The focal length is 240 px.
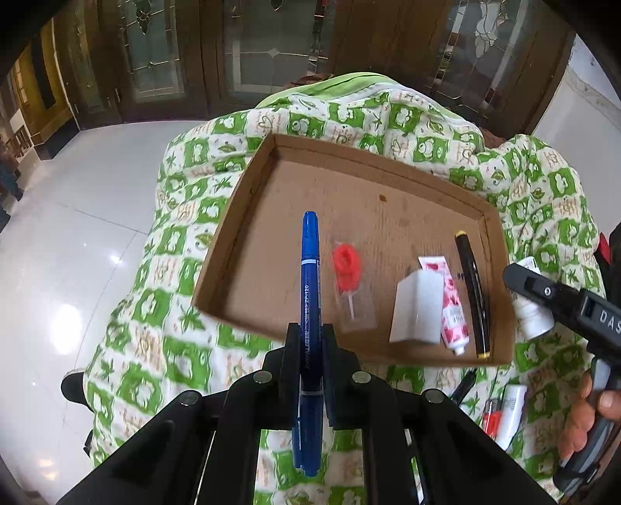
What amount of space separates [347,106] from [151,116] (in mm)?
1635

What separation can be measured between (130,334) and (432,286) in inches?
10.50

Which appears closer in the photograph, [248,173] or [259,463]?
[259,463]

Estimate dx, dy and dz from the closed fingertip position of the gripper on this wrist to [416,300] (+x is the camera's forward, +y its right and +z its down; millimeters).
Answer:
(36, 84, -9)

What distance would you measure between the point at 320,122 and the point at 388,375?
283 millimetres

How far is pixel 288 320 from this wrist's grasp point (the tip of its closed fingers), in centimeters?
6.4

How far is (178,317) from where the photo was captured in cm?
17.8

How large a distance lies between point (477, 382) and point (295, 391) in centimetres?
23.2

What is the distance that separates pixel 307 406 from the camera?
97mm

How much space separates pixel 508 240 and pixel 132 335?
0.46m

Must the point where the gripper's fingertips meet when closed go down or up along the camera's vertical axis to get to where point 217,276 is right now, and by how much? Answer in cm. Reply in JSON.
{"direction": "up", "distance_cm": 2.7}

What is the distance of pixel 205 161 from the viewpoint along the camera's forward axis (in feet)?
0.87

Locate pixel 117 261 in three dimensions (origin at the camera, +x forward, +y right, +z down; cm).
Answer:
(69.2, -71.4, -2.2)

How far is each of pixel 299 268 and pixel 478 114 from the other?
1174mm

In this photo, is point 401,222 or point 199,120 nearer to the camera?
point 401,222

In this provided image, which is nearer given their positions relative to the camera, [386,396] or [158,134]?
[386,396]

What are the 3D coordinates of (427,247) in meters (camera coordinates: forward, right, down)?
(0.237, 0.133, -0.021)

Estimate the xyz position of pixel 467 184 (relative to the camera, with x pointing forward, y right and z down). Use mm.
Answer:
(228, 197, -100)

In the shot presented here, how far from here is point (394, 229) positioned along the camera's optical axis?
0.24m

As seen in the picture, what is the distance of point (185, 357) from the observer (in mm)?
162

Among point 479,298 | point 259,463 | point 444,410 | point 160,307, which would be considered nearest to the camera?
point 444,410

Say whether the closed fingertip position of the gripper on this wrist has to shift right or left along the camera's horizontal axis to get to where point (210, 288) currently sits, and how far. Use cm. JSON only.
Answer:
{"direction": "left", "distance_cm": 7.4}

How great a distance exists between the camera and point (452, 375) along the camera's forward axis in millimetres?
188

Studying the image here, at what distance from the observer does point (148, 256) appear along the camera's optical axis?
235mm

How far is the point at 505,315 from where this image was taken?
7.52 inches

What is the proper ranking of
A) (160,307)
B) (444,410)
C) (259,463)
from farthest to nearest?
(160,307) > (259,463) > (444,410)

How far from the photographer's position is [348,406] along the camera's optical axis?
0.224 feet
